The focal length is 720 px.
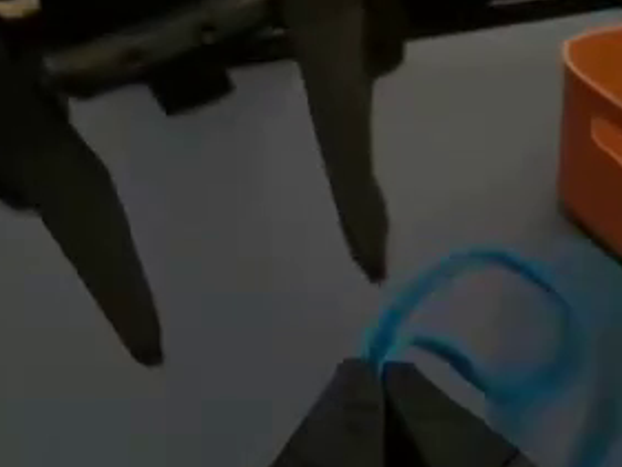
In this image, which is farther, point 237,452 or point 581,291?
point 581,291

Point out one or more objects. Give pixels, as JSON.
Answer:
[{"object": "blue rubber band", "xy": [499, 346]}]

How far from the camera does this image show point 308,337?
30.4 cm

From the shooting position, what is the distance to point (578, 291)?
0.326 metres

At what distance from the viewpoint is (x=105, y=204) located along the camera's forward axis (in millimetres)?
161

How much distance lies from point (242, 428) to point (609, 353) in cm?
15.5

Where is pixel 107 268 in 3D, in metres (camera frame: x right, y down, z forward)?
(-0.045, 0.008, 0.158)

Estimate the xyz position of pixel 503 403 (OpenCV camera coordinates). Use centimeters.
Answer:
(7.5, 6.6, 27.7)

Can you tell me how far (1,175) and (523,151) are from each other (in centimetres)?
32.3

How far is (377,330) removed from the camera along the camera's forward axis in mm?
305

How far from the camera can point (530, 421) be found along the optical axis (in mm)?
270

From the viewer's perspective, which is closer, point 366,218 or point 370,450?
point 370,450

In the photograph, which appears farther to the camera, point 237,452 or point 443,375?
point 443,375

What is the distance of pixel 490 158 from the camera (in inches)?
16.21

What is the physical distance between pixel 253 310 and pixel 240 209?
0.075 metres

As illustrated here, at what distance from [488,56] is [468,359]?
288 mm

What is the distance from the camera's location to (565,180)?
35.9cm

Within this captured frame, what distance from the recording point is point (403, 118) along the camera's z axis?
445 millimetres
